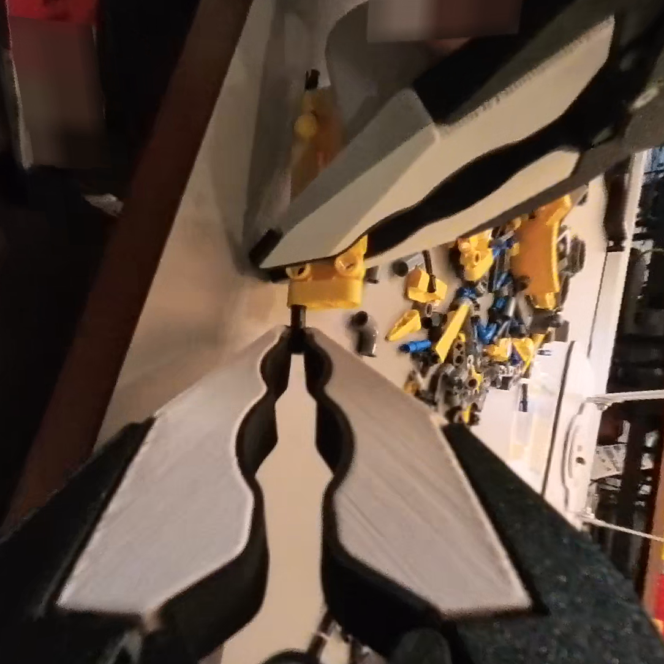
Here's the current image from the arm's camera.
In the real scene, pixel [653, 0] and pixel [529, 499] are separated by 0.11 metres, point to point.
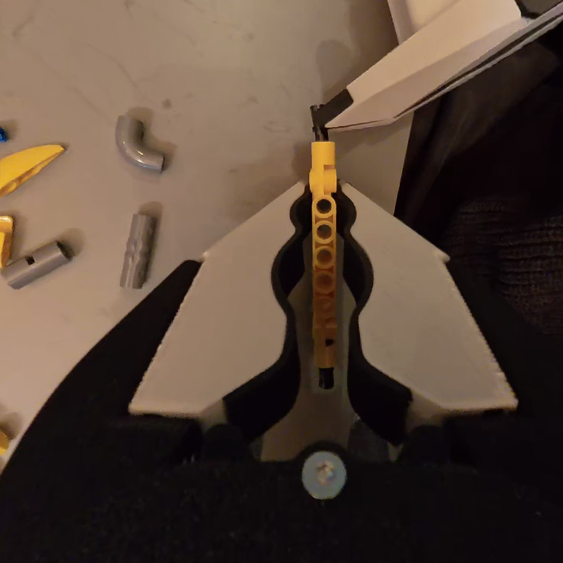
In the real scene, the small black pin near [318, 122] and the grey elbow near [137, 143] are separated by 0.06 metres, point to point.
